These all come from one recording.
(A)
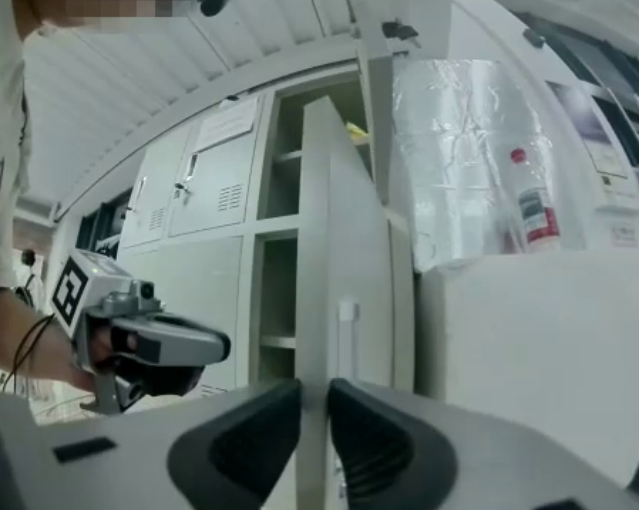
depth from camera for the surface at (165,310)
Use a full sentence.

The surface at (165,310) sits 44.7 centimetres from the camera.

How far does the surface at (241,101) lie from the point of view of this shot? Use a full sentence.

Relative to the camera, the surface at (241,101) sits at a depth of 57.9 centimetres.

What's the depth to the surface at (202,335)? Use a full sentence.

Along the camera's viewing axis, the surface at (202,335) is 16.2 centimetres out.

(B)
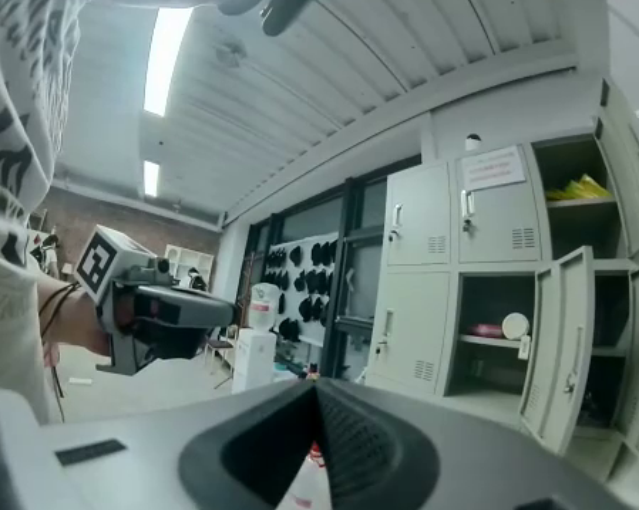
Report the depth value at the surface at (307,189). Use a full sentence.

Looking through the camera, the surface at (307,189) is about 276.8 centimetres away.

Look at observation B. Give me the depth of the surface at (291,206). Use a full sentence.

The z-distance from the camera to the surface at (291,206) is 332.7 centimetres.

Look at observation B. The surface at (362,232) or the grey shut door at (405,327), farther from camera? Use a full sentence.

Depth comparison of the surface at (362,232) and the grey shut door at (405,327): the farther is the surface at (362,232).

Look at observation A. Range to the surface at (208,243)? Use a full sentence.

The depth of the surface at (208,243) is 45.8 centimetres.

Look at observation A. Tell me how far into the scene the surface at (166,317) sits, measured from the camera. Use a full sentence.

From the lens, the surface at (166,317) is about 19.5 centimetres away.

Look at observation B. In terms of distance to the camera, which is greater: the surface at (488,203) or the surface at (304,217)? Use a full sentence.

Between the surface at (488,203) and the surface at (304,217), the object deeper in the scene is the surface at (304,217).

